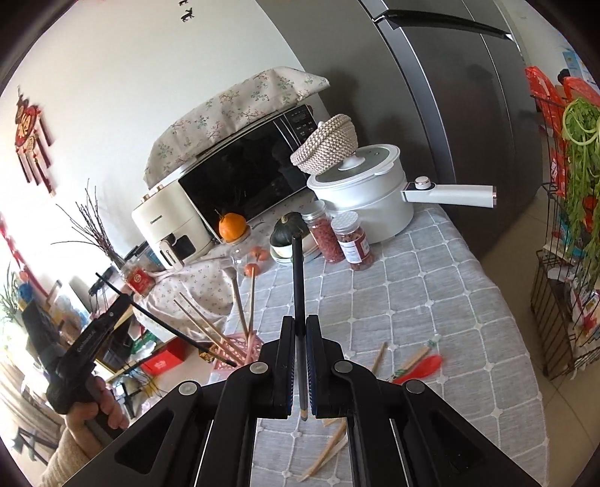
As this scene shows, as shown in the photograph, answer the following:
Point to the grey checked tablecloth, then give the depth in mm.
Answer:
(431, 284), 369 mm

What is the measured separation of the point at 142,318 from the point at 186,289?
0.258 metres

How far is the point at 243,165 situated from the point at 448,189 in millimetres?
538

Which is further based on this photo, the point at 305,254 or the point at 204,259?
the point at 204,259

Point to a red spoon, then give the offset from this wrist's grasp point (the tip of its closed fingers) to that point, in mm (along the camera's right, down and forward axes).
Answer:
(423, 367), offset (170, 110, 138)

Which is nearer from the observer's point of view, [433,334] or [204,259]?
[433,334]

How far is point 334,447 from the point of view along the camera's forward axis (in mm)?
239

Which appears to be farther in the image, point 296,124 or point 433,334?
point 296,124

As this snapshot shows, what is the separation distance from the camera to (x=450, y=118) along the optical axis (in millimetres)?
375

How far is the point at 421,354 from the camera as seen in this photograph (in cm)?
28.6

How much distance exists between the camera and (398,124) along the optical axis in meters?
0.522

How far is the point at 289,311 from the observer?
0.496 meters

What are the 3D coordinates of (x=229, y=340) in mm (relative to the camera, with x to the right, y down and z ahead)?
(-126, 134, 372)

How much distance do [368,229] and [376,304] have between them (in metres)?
0.168

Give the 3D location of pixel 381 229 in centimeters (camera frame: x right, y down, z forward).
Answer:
(17.6, -7.6, 48.3)

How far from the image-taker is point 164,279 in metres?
0.759

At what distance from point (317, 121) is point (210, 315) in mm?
899

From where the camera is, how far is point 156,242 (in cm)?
69.5

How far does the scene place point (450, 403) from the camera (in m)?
0.211

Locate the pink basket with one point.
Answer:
(242, 343)
